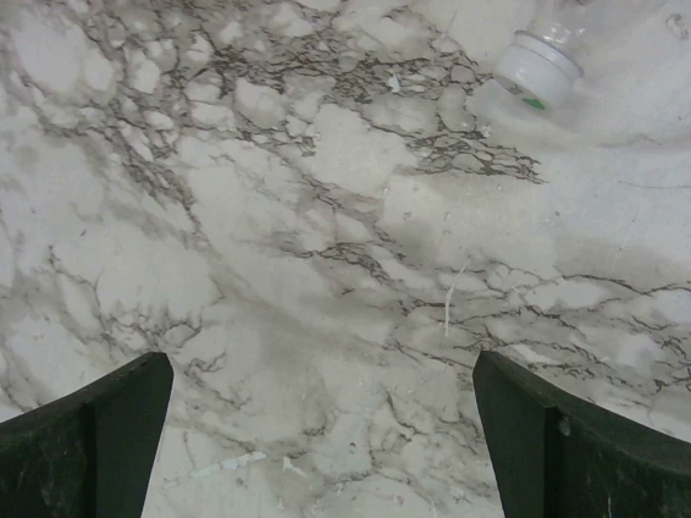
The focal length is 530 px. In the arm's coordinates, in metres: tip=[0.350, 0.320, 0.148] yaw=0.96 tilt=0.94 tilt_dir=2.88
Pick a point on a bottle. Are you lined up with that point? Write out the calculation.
Bottle: pixel (574, 25)
Where the gripper would land if lowered vertically: (440, 327)
Offset right in the image ~ 0.064 m
Offset up in the image ~ 0.142 m
Image right, in the arm's axes = (cos(yaw), sin(yaw)) = (cos(0.96), sin(0.96)) = (0.574, 0.819)
Image up, in the arm's axes = (-sin(yaw), cos(yaw)) = (-0.819, 0.574)
Move = offset right * image right + offset up * image up = 0.064 * (0.574, 0.819) + 0.142 * (-0.819, 0.574) = (-0.080, 0.134) m
Goal = tip + move = (0.350, 0.320) + (-0.080, 0.134) = (0.270, 0.454) m
Distance to move = sqrt((-0.080)**2 + 0.134**2) = 0.156 m
Lined up (within 0.02 m)? 0.156 >= 0.02, so no
